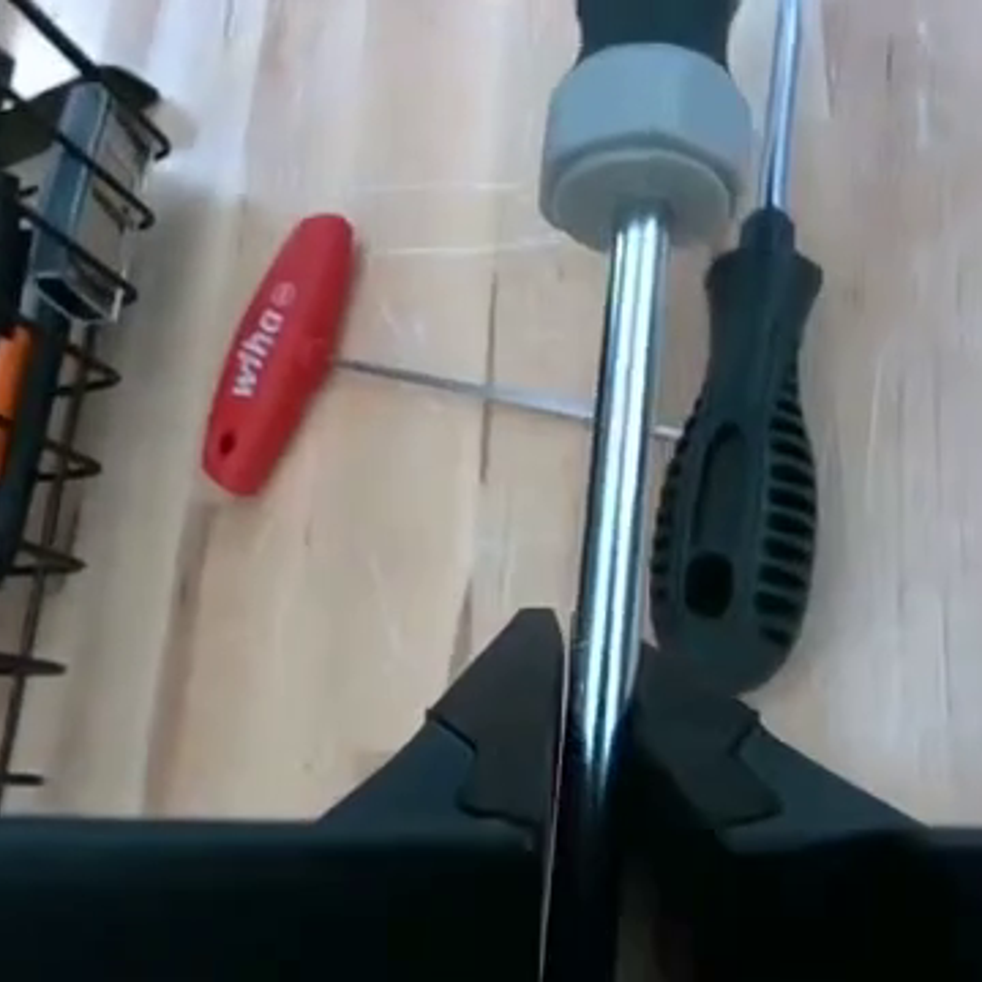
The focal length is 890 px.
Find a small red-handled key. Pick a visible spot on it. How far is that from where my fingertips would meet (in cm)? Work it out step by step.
Where the fingertips would meet: pixel (565, 653), depth: about 11.0 cm
Small red-handled key: pixel (290, 328), depth: about 22.5 cm
Ahead = object depth - fingertip depth = 22.5 - 11.0 = 11.5 cm
Right of the fingertips: about -5.9 cm
Down from the fingertips: about -6.3 cm
Distance = sqrt(ahead^2 + right^2 + down^2) = sqrt(11.5^2 + (-5.9)^2 + (-6.3)^2) = 14.4 cm
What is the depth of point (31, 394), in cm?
24.8
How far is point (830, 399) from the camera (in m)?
0.169
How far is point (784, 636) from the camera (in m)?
0.144
